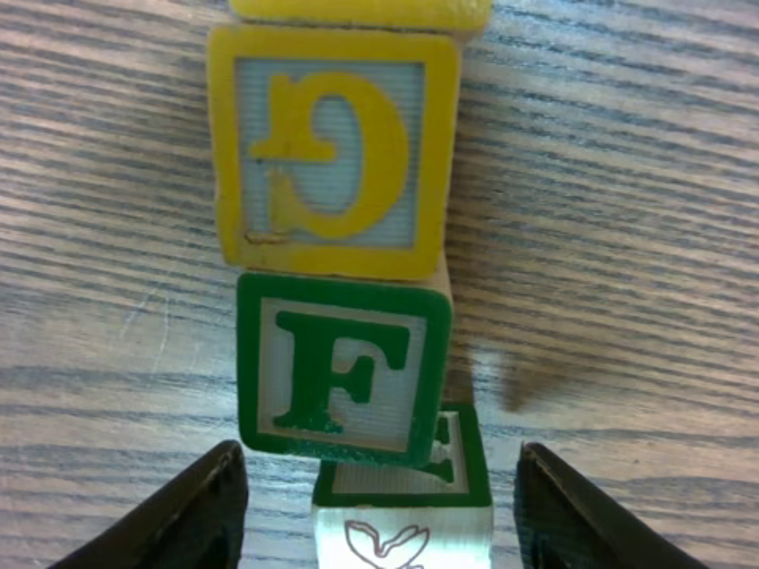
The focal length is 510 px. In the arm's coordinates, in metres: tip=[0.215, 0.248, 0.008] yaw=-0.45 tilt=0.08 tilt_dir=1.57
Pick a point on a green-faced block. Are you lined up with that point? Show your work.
Green-faced block: at (342, 339)
Going straight down, the gripper lands at: (377, 470)
Gap right in the image ≈ -0.004 m
Gap up in the image ≈ 0.034 m
Image right, in the arm's axes = (cos(yaw), sin(yaw)) = (cos(-0.45), sin(-0.45)) = (0.900, -0.435)
Image up, in the arm's axes = (-sin(yaw), cos(yaw)) = (0.435, 0.900)
Move = gap right · image right + gap up · image up = -0.004 · (0.900, -0.435) + 0.034 · (0.435, 0.900) = (0.011, 0.032) m
Goal = tip + move = (0.215, 0.248) + (0.011, 0.032) = (0.226, 0.280) m
Length of the move = √(0.011² + 0.032²) = 0.034 m
Lined up (within 0.02 m)? 0.034 ≥ 0.02, so no
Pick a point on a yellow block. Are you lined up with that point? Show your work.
Yellow block: at (293, 234)
Going straight down, the gripper lands at: (377, 470)
Gap right in the image ≈ -0.010 m
Gap up in the image ≈ 0.048 m
Image right, in the arm's axes = (cos(yaw), sin(yaw)) = (cos(-0.45), sin(-0.45)) = (0.900, -0.435)
Image up, in the arm's axes = (-sin(yaw), cos(yaw)) = (0.435, 0.900)
Move = gap right · image right + gap up · image up = -0.010 · (0.900, -0.435) + 0.048 · (0.435, 0.900) = (0.012, 0.048) m
Goal = tip + move = (0.215, 0.248) + (0.012, 0.048) = (0.227, 0.296) m
Length of the move = √(0.012² + 0.048²) = 0.049 m
Lined up (within 0.02 m)? 0.049 ≥ 0.02, so no
